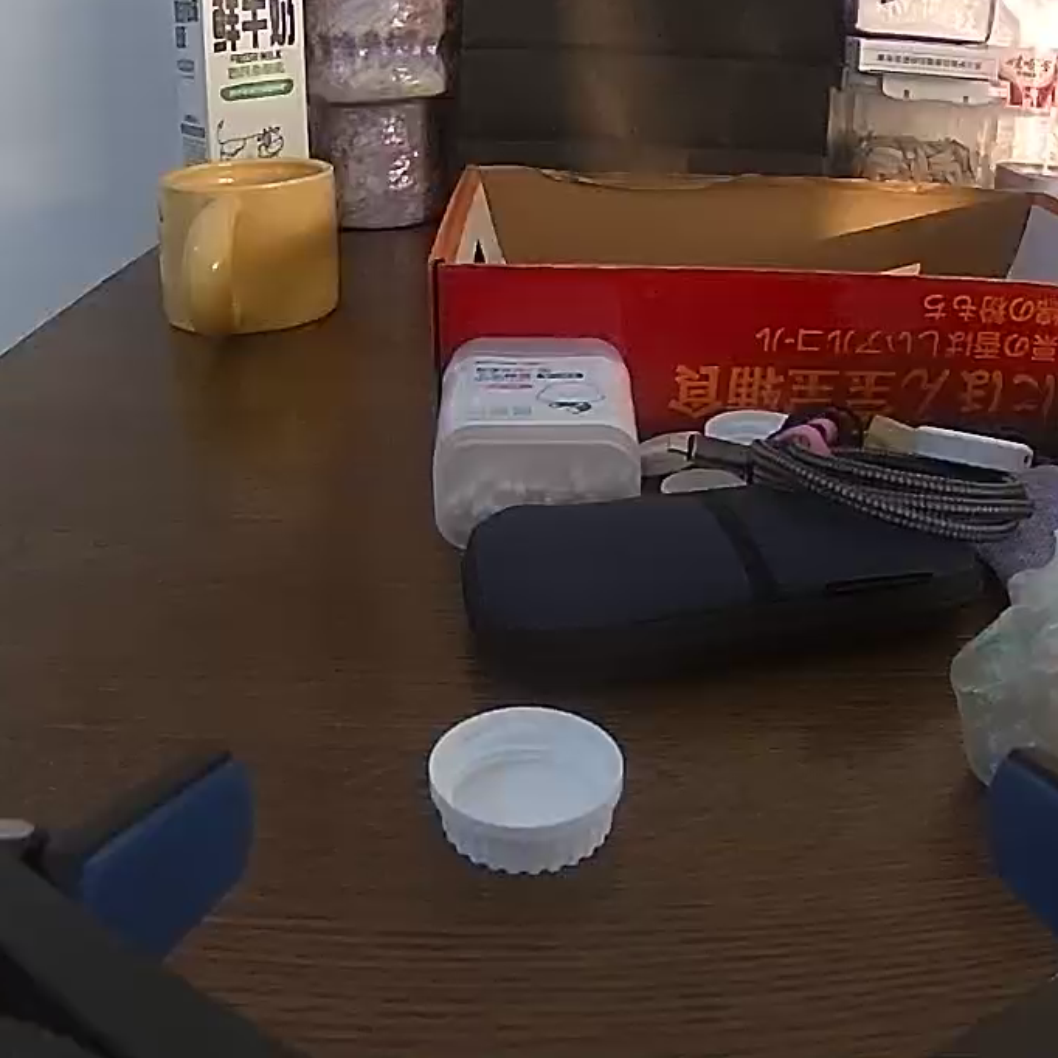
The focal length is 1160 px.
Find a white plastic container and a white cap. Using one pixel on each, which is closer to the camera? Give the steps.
White plastic container: at (532, 433), depth ≈ 34.5 cm
White cap: at (526, 784), depth ≈ 23.4 cm
Depths: 23.4 < 34.5
Answer: white cap
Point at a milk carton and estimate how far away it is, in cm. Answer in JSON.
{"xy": [241, 34], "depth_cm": 67.3}
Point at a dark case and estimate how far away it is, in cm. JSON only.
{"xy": [708, 579], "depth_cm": 29.4}
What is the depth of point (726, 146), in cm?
76.4
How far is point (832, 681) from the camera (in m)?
0.30
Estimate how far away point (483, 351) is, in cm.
39.9
